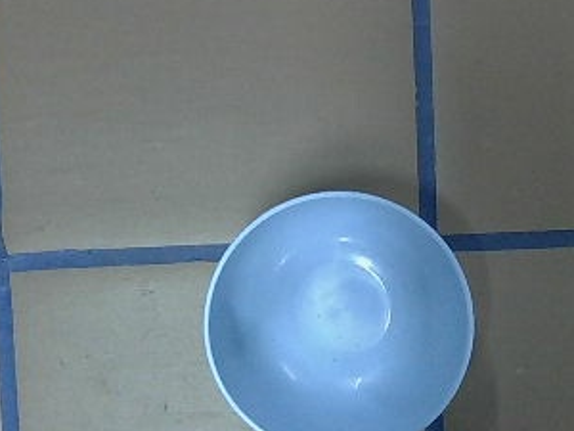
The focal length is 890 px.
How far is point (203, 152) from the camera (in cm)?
49.7
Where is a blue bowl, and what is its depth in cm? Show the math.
Position in the image: (337, 313)
Edge pixels: (205, 324), (473, 324)
Apparent size = 473 − 205 = 268 px
Real size ≈ 14.2 cm
Depth = focal length × real size ÷ apparent size = 890 × 14.2 ÷ 268 = 47.2 cm
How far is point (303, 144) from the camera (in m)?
0.497
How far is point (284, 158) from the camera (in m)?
0.497
